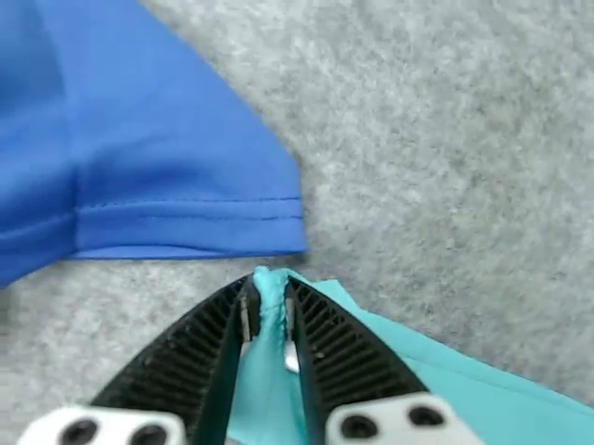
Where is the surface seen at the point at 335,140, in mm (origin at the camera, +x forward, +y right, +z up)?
(141, 17, 26)

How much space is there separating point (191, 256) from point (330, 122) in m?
0.063

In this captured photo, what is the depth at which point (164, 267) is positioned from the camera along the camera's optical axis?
13.7cm

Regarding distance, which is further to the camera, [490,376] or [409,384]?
[490,376]

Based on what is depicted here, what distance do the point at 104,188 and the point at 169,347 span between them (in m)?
0.052

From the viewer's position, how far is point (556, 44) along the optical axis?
0.148 meters

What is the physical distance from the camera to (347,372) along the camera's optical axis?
8.9 cm

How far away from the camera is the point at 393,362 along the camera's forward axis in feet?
0.294

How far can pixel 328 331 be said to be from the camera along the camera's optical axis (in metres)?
0.102

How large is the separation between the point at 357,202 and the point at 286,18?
65 millimetres

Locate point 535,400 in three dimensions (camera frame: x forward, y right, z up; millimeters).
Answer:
(133, 79, -57)

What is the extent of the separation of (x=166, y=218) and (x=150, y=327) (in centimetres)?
3.8

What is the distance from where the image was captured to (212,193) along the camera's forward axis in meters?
0.123

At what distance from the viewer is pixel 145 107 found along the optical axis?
0.119 m

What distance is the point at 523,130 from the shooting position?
0.148 m

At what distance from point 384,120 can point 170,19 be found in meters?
0.077

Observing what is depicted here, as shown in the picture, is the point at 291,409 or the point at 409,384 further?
the point at 291,409

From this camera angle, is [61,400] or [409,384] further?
[61,400]

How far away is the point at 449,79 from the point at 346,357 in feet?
0.337

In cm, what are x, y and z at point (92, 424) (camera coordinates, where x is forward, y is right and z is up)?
(7.2, -3.3, -3.5)

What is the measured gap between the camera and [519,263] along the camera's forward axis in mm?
149
